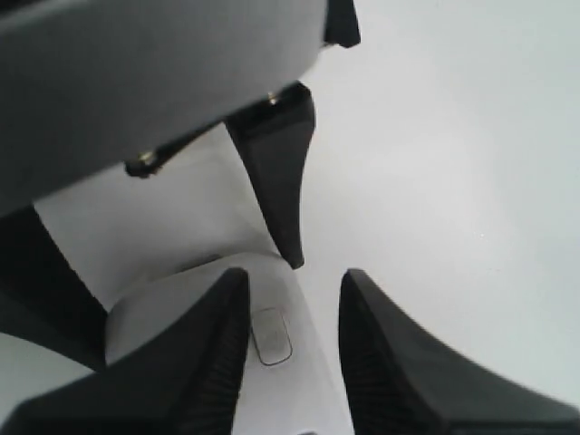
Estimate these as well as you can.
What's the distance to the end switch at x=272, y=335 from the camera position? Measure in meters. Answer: About 0.156 meters.
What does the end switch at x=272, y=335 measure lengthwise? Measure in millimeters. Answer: About 18 millimeters.
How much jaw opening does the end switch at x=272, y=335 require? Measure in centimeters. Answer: About 1.2 centimeters.
